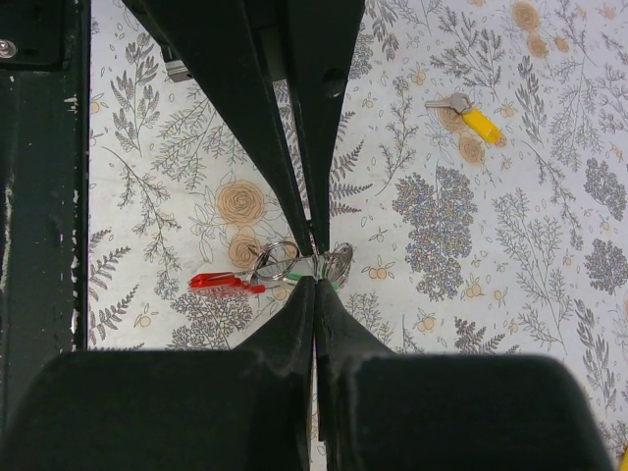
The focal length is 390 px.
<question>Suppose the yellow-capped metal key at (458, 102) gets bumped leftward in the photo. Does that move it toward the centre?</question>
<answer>yes</answer>
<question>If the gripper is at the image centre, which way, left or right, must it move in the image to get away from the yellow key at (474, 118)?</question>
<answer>left</answer>
